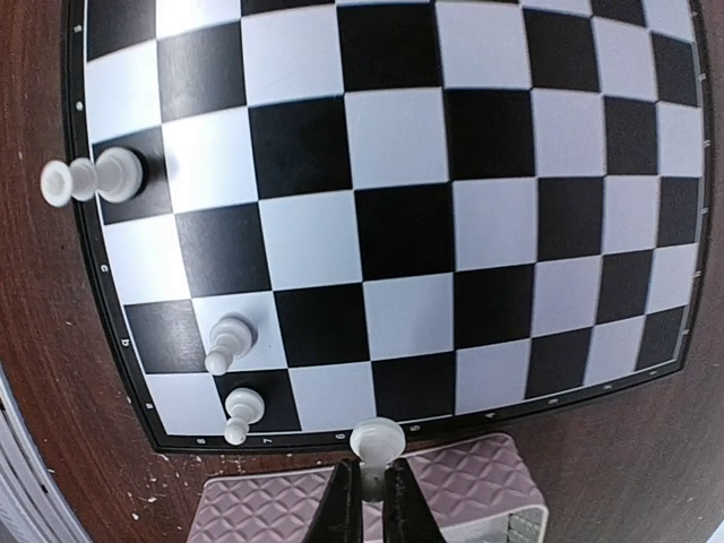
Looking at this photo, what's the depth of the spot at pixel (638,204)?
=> 0.129 meters.
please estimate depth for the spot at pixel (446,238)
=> 0.128 meters.
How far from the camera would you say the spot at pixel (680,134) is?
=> 0.121 meters.
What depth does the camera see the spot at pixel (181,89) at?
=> 0.108 meters.
